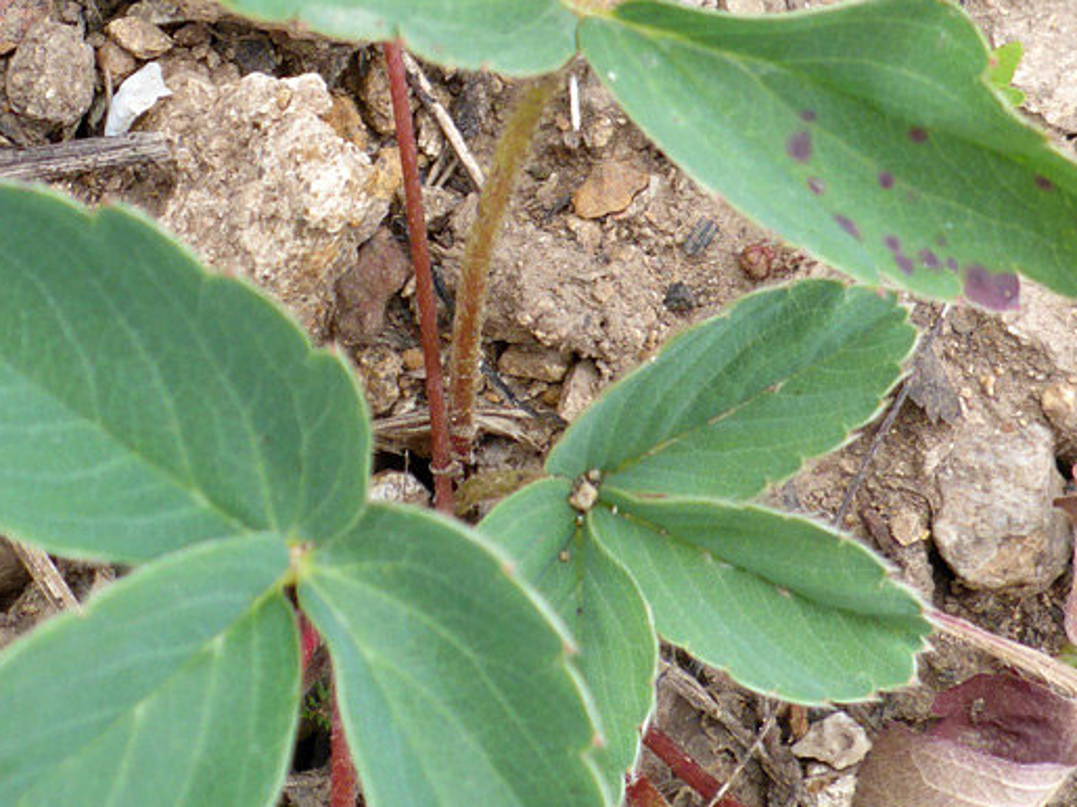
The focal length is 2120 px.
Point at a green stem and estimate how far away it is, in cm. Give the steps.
Position in the image: (484, 254)
Opposite edges: (454, 458), (530, 82)
Span in pixels = √((530 - 454)² + (458 - 82)²) = 384 px
Physical span ≈ 2.3 cm
Distance = focal length × physical span / span in pixels = 2120 × 2.3 / 384 = 12.7 cm
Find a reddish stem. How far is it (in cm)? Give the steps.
Position in the image: (423, 281)
Opposite edges: (394, 42), (448, 511)
Span in pixels = √((448 - 394)² + (511 - 42)²) = 472 px
Physical span ≈ 3.2 cm
Distance = focal length × physical span / span in pixels = 2120 × 3.2 / 472 = 14.4 cm
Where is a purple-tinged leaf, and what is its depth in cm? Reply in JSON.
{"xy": [958, 787], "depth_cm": 14.0}
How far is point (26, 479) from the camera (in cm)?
10.6
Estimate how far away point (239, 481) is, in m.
0.11
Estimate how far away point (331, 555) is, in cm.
11.0
